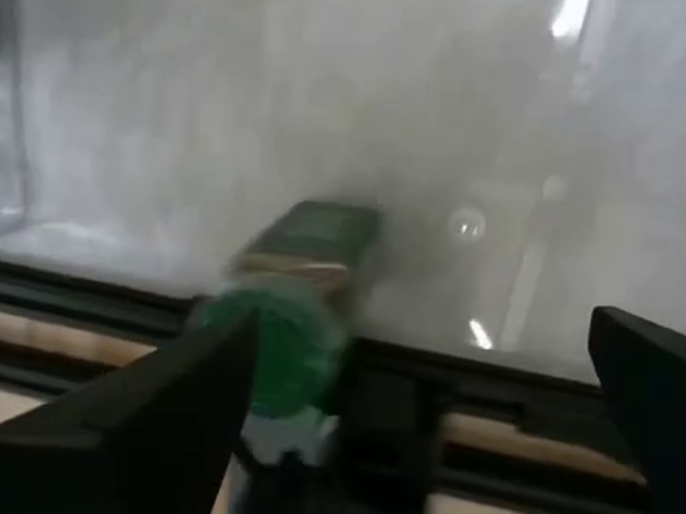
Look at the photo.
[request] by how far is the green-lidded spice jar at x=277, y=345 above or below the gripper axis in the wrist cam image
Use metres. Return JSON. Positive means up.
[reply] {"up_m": -0.026}
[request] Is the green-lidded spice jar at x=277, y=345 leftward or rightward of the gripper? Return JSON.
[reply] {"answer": "left"}
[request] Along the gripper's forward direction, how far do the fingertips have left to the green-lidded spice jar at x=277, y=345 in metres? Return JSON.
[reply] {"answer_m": 0.034}
